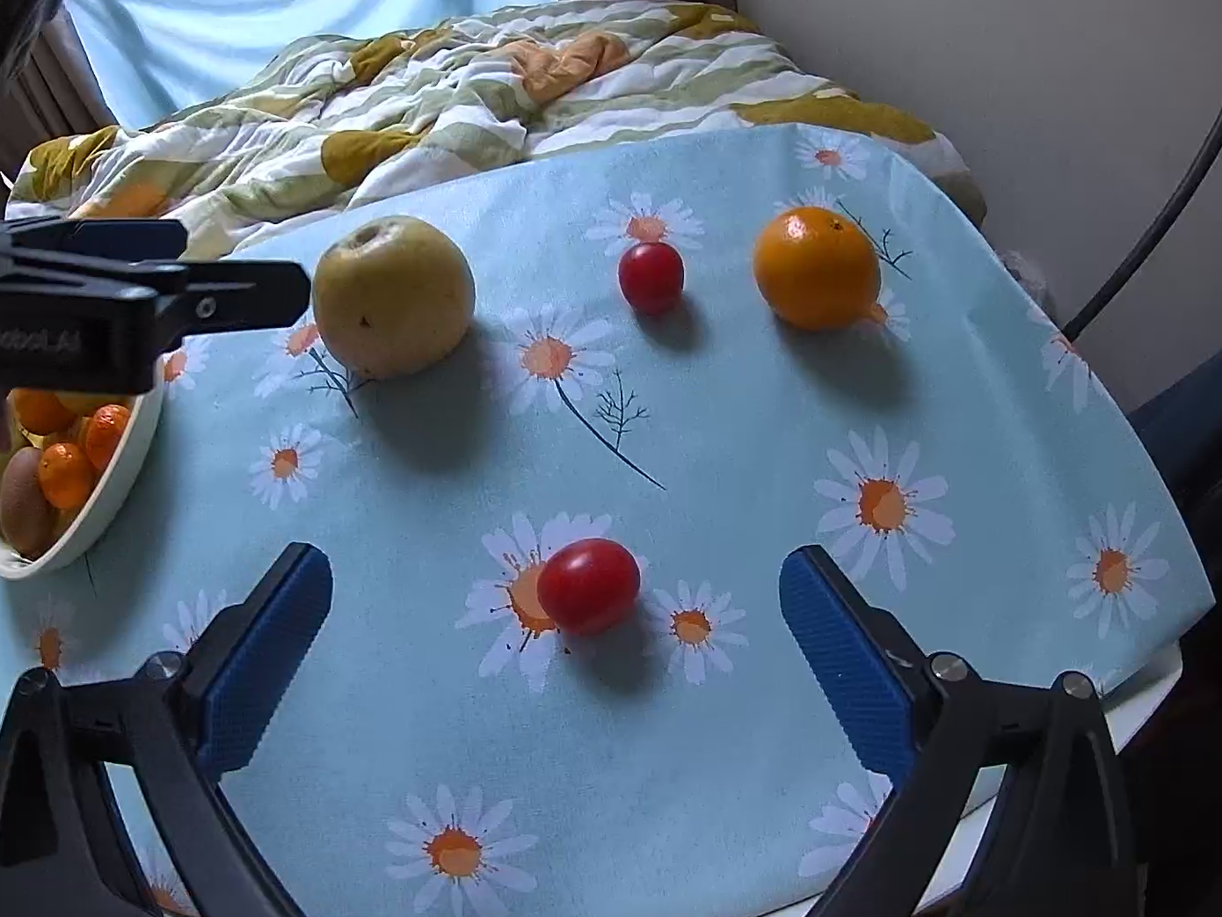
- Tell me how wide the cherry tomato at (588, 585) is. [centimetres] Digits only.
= 3.3
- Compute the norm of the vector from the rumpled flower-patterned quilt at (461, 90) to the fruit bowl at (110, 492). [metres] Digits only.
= 0.671
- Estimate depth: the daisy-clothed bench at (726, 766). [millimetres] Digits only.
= 140
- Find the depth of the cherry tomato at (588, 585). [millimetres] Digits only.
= 158
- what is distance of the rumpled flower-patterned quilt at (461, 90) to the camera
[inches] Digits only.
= 25.9
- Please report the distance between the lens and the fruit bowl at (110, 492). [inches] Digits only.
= 7.6
